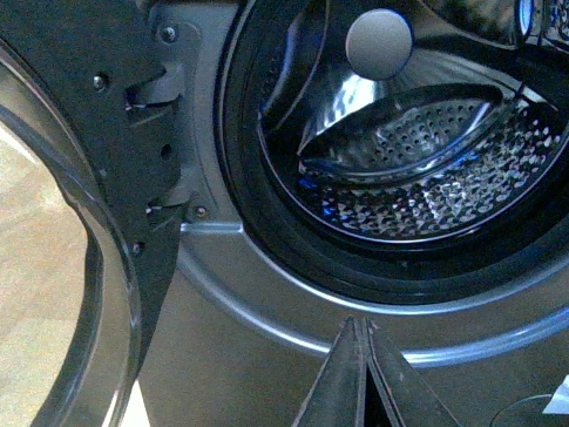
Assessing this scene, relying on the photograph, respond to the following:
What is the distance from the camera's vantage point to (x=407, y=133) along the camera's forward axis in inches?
32.91

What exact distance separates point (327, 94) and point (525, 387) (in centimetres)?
54.0

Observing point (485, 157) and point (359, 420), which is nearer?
point (359, 420)

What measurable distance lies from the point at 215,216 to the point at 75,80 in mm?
188

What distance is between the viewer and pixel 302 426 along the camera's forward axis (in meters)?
0.066

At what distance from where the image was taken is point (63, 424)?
300 mm

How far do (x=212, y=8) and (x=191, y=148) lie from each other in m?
0.107

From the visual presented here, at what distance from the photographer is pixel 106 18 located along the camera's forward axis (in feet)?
0.917

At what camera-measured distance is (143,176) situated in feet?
1.096

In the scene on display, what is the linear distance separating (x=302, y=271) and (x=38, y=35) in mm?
302

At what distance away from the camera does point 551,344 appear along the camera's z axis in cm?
49.9

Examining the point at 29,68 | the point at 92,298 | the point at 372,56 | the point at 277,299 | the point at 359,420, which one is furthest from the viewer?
the point at 372,56

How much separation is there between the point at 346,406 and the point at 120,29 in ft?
0.928

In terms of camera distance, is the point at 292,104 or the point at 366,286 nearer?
the point at 366,286

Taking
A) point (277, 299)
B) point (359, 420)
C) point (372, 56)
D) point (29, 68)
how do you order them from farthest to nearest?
point (372, 56) > point (277, 299) > point (29, 68) > point (359, 420)

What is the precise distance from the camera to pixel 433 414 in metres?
0.068

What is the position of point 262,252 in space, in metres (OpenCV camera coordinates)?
(-0.021, 0.038, 0.453)

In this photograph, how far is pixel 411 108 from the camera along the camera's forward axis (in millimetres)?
836

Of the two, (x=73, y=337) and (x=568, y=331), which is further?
(x=568, y=331)

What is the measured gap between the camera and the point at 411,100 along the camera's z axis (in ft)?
2.732

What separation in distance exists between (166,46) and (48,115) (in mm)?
131

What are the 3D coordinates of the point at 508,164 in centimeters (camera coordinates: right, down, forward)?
(36.7, -8.0, 75.5)

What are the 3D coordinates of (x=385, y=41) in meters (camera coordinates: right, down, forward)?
(0.162, -0.275, 0.761)
